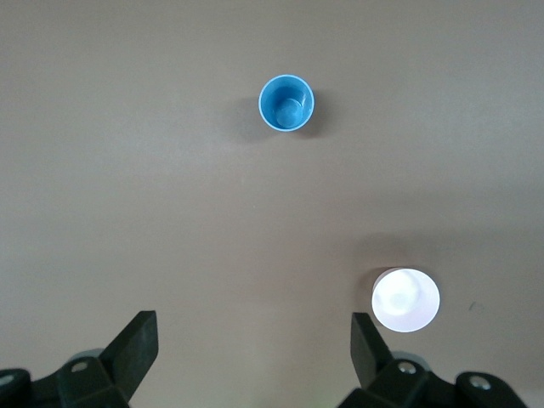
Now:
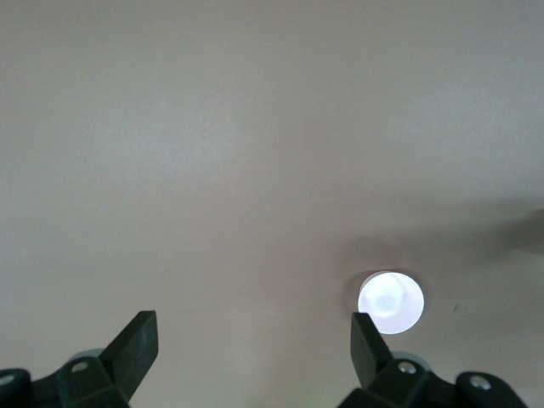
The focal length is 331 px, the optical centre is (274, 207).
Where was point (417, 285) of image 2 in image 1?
[433, 282]
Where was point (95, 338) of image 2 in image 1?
[99, 338]
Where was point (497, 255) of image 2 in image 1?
[515, 252]
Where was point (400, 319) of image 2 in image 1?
[415, 317]
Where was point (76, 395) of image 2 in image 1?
on the gripper
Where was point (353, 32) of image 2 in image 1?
[368, 23]
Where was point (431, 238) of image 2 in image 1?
[447, 234]
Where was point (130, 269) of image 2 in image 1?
[138, 264]
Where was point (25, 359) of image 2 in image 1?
[31, 355]
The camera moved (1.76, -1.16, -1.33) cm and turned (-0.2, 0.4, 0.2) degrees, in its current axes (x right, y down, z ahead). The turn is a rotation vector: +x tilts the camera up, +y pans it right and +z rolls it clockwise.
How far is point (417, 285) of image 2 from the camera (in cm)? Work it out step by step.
Match in image 1: (433, 282)
Lens distortion: small
With the camera's turn undone = (433, 282) rotated by (0.2, -0.4, -0.2) degrees = (430, 280)
Parallax in x = 430 − 417 = 13 px
Pixels from centre = 430 − 274 = 156 px
Depth = (focal length × move right − pixels from centre × move ahead) / parallax = (331 × 1.76 − 156 × (-1.33)) / 13 = (582.56 − (-207.48)) / 13 = 790.04 / 13 = 60.8 cm
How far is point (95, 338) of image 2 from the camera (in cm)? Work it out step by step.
Match in image 1: (99, 338)
Lens distortion: small
With the camera's turn undone = (99, 338) rotated by (0.2, -0.4, -0.2) degrees = (97, 338)
Parallax in x = 97 − 95 = 2 px, too small to triangulate
Depth by eye ≈ 66.9 cm
